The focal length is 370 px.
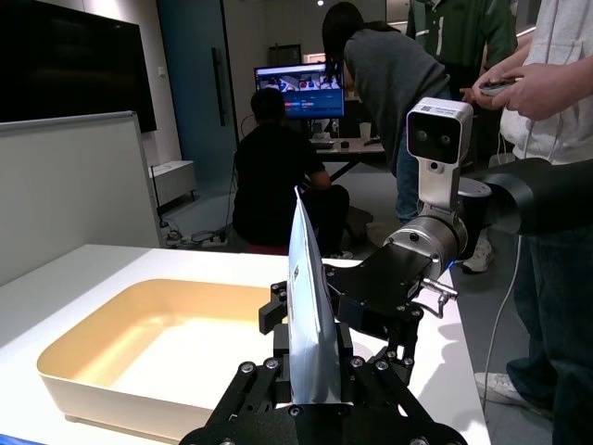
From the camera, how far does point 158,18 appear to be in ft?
11.475

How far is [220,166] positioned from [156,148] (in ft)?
2.258

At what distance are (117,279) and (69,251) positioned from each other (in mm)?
262

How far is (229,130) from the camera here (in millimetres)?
3817

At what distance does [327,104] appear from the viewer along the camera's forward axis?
2320mm

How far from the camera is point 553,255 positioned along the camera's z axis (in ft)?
2.615

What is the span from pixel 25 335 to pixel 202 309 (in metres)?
0.342

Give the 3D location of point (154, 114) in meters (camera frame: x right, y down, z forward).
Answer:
(-1.341, -1.051, 3.442)

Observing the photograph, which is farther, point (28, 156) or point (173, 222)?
point (173, 222)

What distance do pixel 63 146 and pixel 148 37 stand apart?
2969 millimetres

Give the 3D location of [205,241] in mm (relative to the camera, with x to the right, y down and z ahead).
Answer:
(-606, 108, 2449)

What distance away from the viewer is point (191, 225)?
10.061 ft

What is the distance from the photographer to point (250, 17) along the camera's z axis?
395.3cm

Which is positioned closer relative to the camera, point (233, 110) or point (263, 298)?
point (263, 298)

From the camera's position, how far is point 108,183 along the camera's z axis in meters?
1.099

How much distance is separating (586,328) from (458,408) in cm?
57.7

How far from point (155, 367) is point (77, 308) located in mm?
307

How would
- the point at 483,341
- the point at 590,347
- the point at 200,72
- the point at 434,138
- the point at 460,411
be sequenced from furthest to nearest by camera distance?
the point at 200,72 > the point at 483,341 > the point at 590,347 > the point at 460,411 > the point at 434,138

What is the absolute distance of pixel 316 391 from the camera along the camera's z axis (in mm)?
137

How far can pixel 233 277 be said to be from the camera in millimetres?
804

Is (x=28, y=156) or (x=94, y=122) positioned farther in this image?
(x=94, y=122)

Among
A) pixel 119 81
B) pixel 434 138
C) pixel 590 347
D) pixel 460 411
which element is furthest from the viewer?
pixel 119 81

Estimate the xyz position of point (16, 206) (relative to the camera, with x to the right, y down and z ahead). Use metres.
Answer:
(-0.648, -0.044, 0.836)
